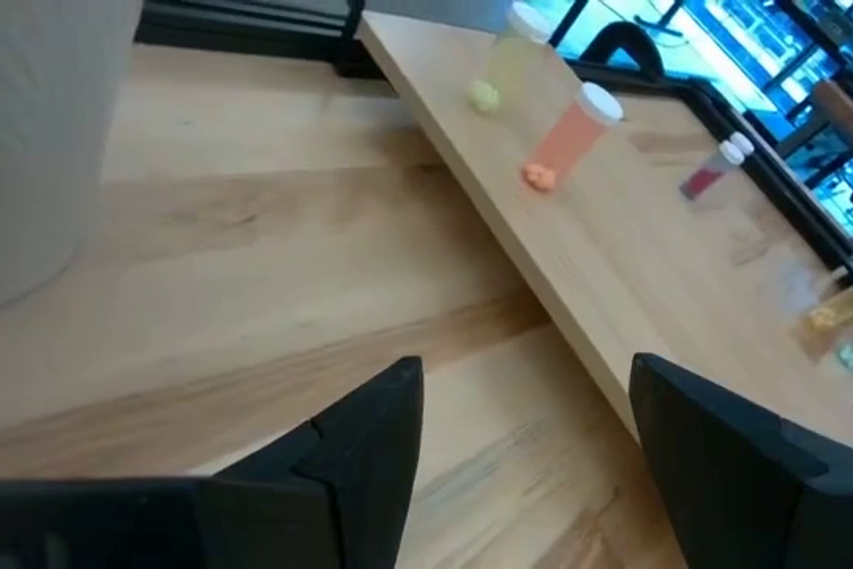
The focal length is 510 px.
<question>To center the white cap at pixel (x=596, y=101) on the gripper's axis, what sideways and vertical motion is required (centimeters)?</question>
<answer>Right by 5 cm, up by 6 cm</answer>
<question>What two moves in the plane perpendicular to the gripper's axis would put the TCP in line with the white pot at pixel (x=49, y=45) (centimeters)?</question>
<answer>Left by 11 cm, up by 7 cm</answer>
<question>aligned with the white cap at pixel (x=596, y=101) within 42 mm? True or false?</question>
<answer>False</answer>
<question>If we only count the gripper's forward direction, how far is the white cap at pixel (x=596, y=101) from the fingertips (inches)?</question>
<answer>~7 in</answer>
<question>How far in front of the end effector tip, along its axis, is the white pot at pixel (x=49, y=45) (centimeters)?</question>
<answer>~4 cm</answer>
